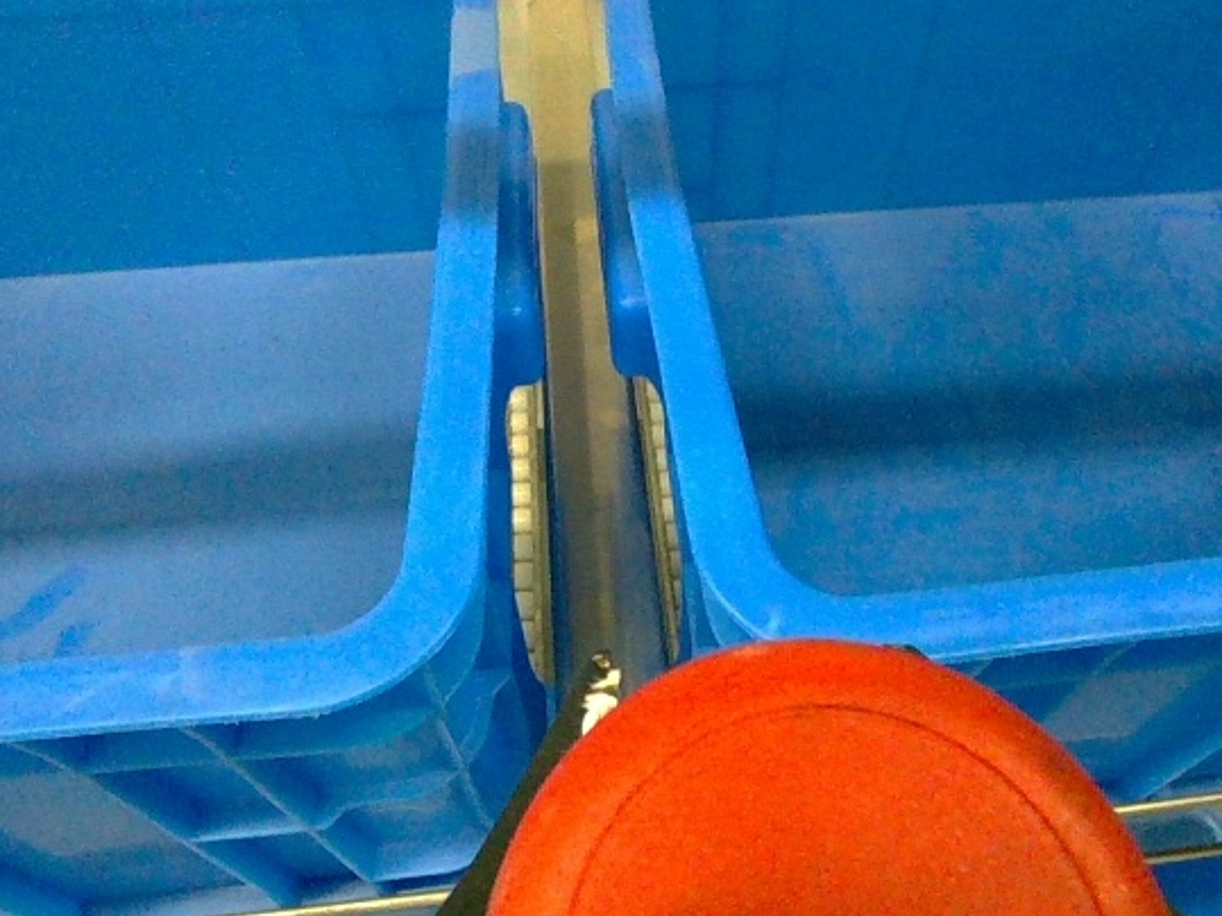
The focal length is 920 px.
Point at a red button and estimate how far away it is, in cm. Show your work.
Position in the image: (837, 844)
Endpoints: (520, 820), (1121, 820)
Size in pixels = 1121 - 520 = 601 px
Physical size ≈ 4.2 cm
Depth = focal length * physical size / size in pixels = 920 * 4.2 / 601 = 6.4 cm
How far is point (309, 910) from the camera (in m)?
0.261
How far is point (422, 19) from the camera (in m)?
0.356
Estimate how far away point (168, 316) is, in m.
0.426
